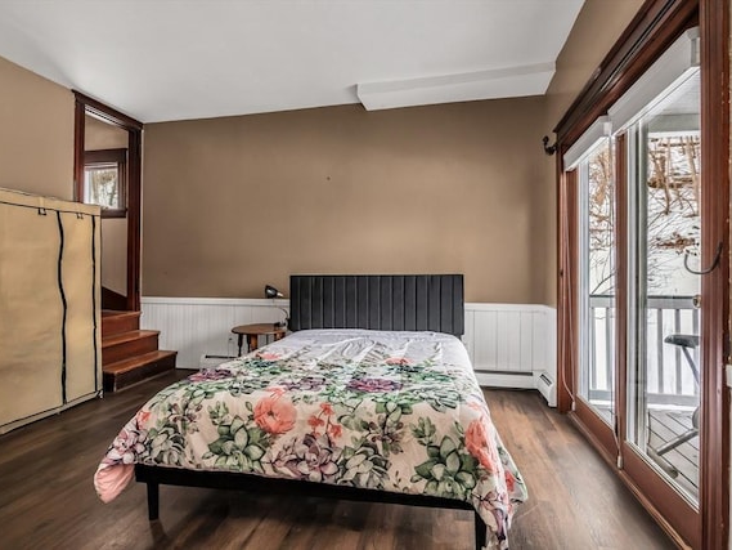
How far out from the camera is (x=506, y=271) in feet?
12.6

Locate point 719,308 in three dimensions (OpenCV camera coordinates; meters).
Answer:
(1.11, 0.11, 1.32)

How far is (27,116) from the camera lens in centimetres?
331

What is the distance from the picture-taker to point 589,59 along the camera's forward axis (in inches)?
98.2

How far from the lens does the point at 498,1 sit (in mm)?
2562

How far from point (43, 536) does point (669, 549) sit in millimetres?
2516

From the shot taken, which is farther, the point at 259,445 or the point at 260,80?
the point at 260,80

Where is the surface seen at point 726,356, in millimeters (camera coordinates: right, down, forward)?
(1114, 251, 1295)

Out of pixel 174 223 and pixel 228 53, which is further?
pixel 174 223

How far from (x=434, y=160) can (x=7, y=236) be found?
339cm

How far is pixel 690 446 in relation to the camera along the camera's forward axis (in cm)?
173

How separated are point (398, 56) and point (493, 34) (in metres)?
0.70

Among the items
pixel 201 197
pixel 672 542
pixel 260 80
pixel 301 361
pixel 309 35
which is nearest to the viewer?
pixel 672 542

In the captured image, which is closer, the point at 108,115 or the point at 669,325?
the point at 669,325

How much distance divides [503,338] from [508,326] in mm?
117

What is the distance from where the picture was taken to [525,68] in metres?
3.33

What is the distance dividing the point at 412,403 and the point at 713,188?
127cm

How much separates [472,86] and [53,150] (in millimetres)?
3611

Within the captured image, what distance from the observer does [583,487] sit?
6.87 feet

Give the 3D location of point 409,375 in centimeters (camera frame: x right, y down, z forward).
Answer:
(22, 51, 213)

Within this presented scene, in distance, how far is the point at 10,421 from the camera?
2.83 metres

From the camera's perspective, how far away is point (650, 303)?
2.03 m

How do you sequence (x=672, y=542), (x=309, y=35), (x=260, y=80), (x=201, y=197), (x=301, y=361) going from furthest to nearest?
1. (x=201, y=197)
2. (x=260, y=80)
3. (x=309, y=35)
4. (x=301, y=361)
5. (x=672, y=542)
